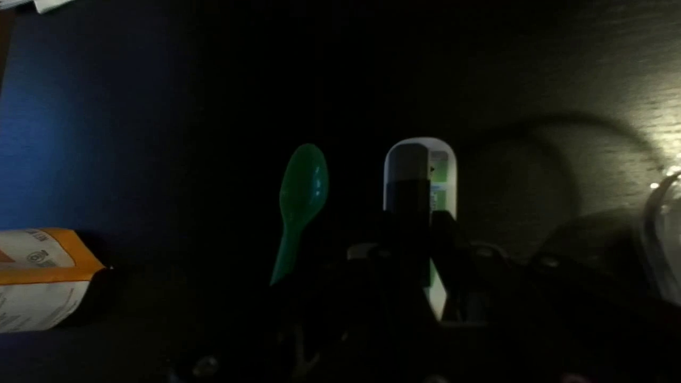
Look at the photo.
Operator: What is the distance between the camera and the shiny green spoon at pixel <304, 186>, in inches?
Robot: 9.9 in
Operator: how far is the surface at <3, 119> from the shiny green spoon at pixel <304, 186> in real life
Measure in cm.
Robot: 32.7 cm
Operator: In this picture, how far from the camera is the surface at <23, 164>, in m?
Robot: 0.351 m
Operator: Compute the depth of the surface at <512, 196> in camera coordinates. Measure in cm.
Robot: 21.6 cm
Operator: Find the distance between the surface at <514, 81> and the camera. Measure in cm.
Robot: 22.8 cm
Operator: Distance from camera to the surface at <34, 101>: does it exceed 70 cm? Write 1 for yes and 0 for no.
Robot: 0
